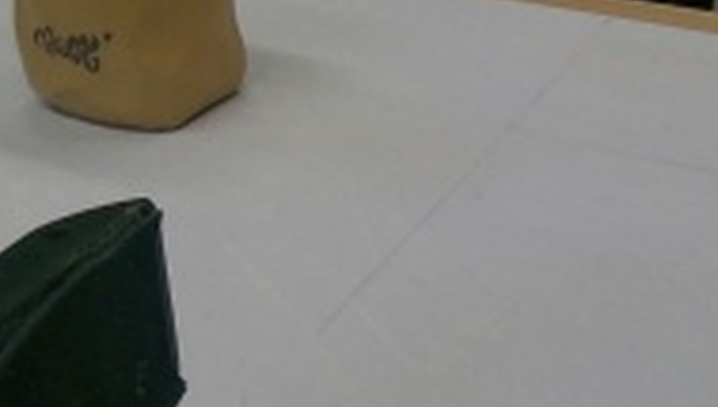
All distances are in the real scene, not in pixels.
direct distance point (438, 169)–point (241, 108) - 95 mm
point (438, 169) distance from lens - 294 mm
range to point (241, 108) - 346 mm
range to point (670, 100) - 335 mm
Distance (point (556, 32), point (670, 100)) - 94 mm
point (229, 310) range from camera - 233 mm
